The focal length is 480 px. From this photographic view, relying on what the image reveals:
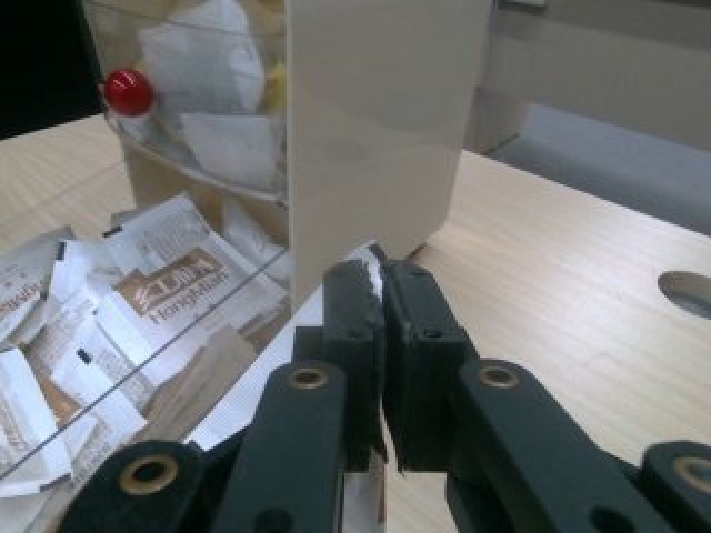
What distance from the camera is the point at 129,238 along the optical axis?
23.6 centimetres

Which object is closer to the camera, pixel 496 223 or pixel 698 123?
pixel 496 223

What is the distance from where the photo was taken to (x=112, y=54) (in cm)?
20.5

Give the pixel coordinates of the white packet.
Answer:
(265,383)

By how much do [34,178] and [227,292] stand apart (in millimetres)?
286

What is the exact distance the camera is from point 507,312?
11.74 inches

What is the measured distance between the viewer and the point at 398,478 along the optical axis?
0.210 m

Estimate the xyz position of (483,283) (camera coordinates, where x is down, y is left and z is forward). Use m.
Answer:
(0.011, -0.082, 0.318)

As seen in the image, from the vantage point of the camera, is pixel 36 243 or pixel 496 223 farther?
pixel 496 223

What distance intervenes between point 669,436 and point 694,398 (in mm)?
33

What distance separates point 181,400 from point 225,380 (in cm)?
2.3

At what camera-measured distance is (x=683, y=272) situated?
1.131ft

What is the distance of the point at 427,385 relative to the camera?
0.250 feet

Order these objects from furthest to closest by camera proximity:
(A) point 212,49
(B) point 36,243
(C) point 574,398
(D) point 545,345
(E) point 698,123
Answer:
(E) point 698,123
(D) point 545,345
(C) point 574,398
(B) point 36,243
(A) point 212,49

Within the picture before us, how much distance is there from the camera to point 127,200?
259 millimetres

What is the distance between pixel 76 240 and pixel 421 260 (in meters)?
0.209

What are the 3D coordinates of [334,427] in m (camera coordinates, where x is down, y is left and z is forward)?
(0.020, 0.003, 0.060)

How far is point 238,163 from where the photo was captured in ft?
0.584
